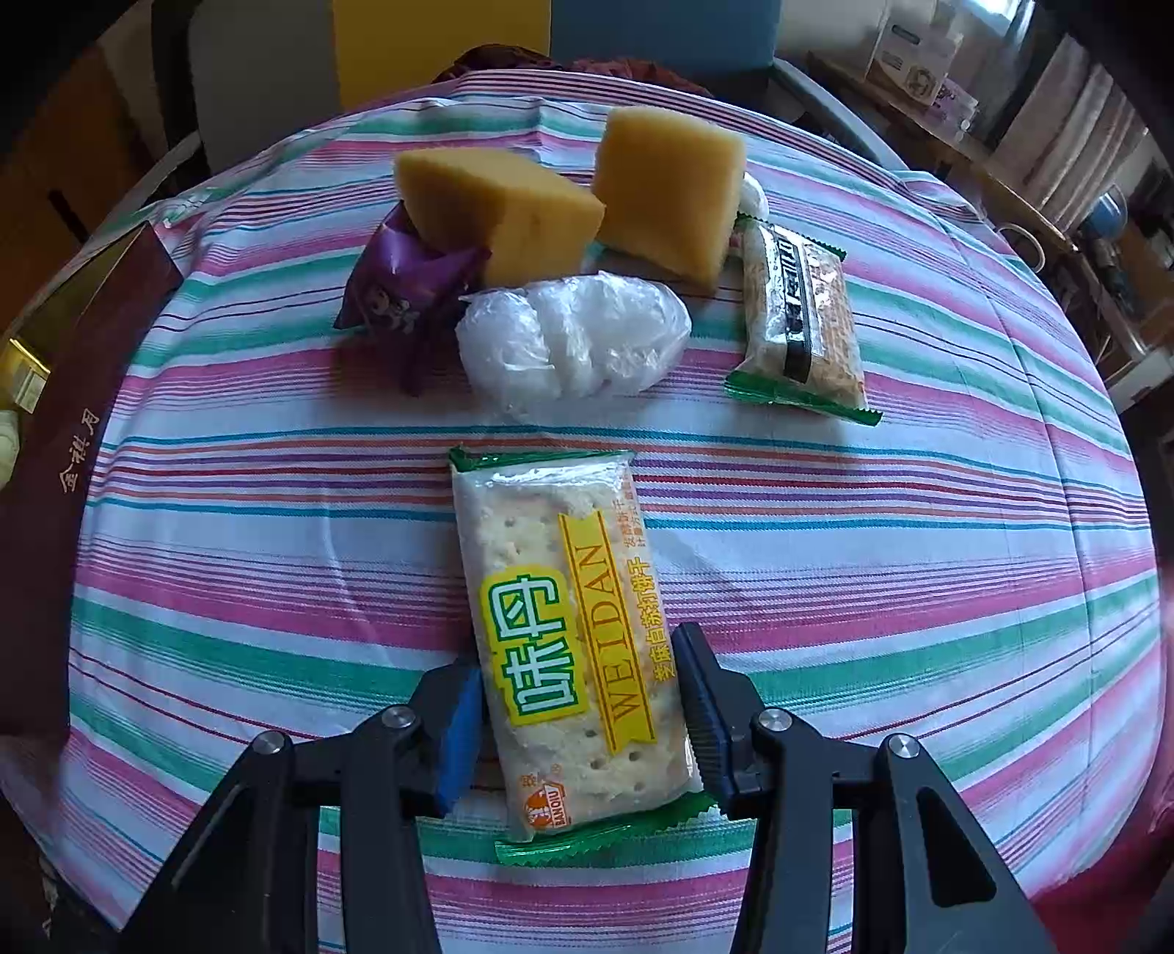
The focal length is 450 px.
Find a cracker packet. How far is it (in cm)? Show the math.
Location: (569, 614)
Endpoints: (480, 657), (668, 634)
Size in the image = √((668 - 480)² + (657 - 634)²) = 189 px
True size ≈ 4.6 cm
Distance from the camera = focal length × true size / size in the image = 450 × 4.6 / 189 = 11.0 cm
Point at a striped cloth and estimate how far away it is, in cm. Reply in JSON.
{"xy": [947, 574], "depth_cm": 13.4}
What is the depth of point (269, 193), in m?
0.178
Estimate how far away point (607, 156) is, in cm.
13.5
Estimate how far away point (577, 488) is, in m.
0.113
